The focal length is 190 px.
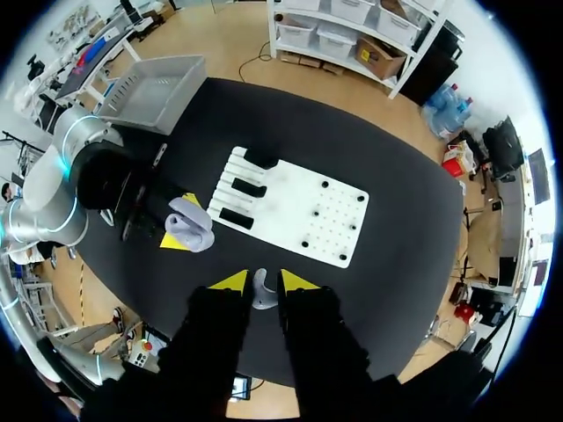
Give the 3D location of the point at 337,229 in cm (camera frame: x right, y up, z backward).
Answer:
(12.7, -4.7, -33.7)

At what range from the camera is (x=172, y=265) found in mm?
343

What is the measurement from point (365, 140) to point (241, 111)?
0.294 metres

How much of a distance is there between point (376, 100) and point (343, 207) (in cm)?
145.9

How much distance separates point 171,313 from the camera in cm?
32.7

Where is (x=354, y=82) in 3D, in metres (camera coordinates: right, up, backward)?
(0.735, 1.077, -1.243)

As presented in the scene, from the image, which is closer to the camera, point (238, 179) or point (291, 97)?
point (238, 179)

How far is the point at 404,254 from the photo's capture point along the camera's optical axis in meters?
0.327

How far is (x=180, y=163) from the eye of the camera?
37.8cm

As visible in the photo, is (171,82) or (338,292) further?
(171,82)

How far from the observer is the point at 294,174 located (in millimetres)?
356

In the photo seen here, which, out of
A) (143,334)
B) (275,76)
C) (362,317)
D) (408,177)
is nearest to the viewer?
(362,317)

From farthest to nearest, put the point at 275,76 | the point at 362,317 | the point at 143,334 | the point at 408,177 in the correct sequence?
the point at 275,76
the point at 143,334
the point at 408,177
the point at 362,317

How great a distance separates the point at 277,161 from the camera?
0.324 m

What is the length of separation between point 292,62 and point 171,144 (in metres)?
1.510

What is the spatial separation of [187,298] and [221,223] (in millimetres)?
183

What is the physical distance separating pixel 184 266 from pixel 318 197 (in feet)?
1.008

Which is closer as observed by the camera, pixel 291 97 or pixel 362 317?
pixel 362 317

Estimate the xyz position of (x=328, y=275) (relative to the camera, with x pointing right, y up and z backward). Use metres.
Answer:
(0.111, -0.136, -0.330)

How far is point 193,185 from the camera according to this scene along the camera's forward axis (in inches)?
14.50

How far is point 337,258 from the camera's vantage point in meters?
0.329

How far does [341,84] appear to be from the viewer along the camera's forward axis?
1.241 meters

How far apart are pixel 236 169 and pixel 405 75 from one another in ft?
5.167
